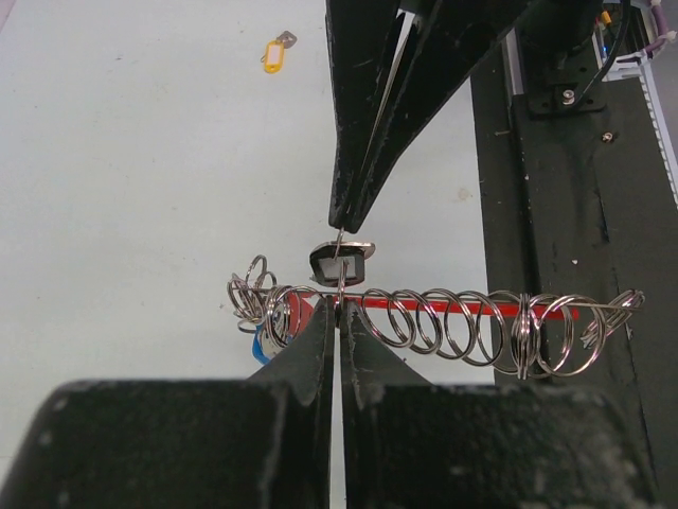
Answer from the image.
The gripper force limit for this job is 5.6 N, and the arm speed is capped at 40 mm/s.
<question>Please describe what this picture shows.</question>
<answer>Two dark grippers meet at a coiled silver wire object with a red strip behind it, above a pale surface on which a yellow-tagged key lies.</answer>
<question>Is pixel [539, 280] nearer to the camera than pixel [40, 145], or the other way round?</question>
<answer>Pixel [539, 280]</answer>
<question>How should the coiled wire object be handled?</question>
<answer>It should be gripped gently and moved slowly so that its coils do not bend or snag.</answer>
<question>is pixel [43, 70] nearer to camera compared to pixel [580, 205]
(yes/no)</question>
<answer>No</answer>
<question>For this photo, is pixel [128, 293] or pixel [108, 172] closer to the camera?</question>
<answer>Pixel [128, 293]</answer>
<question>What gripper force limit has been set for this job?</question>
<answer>5.6 N</answer>
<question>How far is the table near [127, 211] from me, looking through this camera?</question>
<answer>About 18.4 in</answer>
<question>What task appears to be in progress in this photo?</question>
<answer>Manipulating a coiled metal wire</answer>
